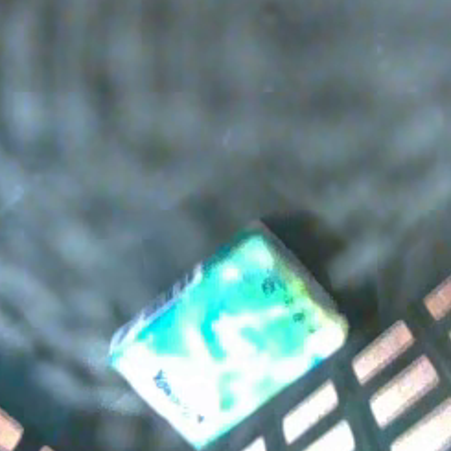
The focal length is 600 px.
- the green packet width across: 5 centimetres
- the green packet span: 8 centimetres
